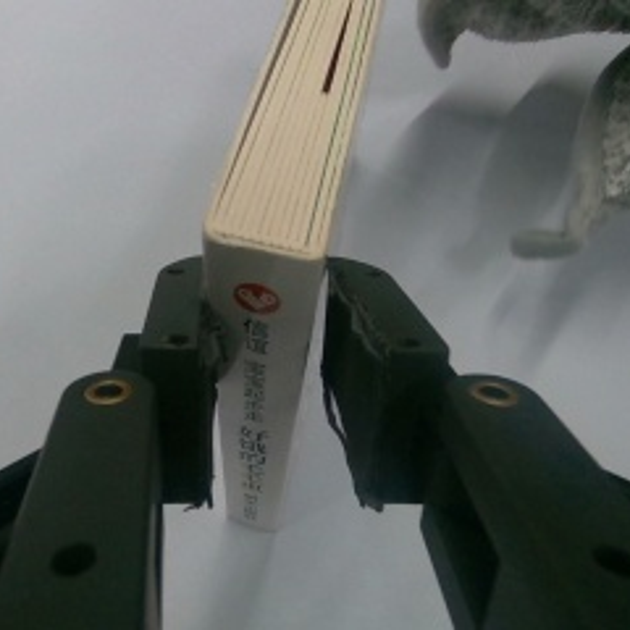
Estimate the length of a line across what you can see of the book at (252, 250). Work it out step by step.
True size ≈ 1.7 cm
Endpoints: (206, 241), (325, 265)
Apparent size = √((325 − 206)² + (265 − 241)²) = 121 px
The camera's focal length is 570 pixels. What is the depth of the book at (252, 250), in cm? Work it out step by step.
Distance from the camera = focal length × true size ÷ apparent size = 570 × 1.7 ÷ 121 = 8.0 cm
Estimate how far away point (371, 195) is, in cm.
25.9
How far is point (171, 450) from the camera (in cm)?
8.4
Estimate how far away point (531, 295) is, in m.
0.23
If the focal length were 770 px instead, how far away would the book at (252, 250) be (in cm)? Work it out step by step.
Distance from the camera = focal length × true size ÷ apparent size = 770 × 1.7 ÷ 121 = 10.8 cm
